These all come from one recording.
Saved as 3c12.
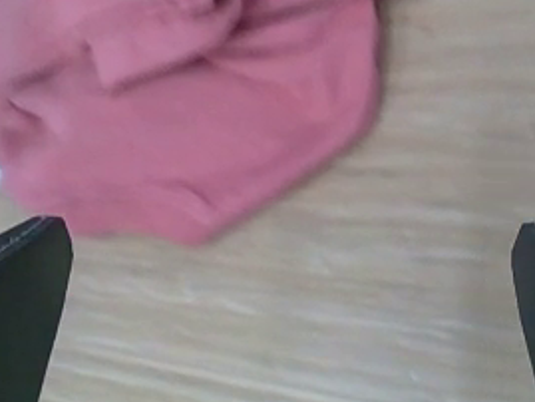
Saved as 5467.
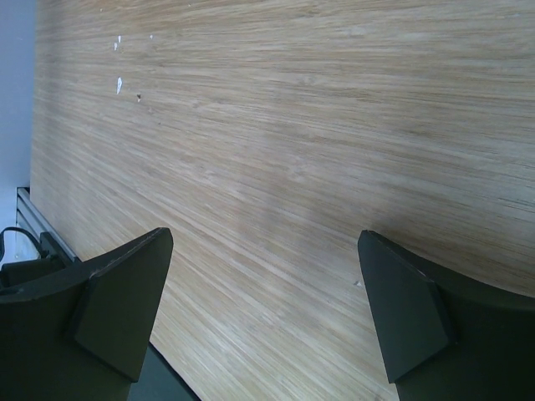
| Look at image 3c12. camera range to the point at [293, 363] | 36 cm |
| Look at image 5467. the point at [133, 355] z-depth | 11 cm |
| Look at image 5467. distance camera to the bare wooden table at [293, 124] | 18 cm |
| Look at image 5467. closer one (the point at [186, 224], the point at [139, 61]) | the point at [186, 224] |
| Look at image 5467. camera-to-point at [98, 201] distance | 37 cm |
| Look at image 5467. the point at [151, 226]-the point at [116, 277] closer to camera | the point at [116, 277] |
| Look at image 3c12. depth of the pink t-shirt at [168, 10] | 37 cm |
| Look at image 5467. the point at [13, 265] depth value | 41 cm |
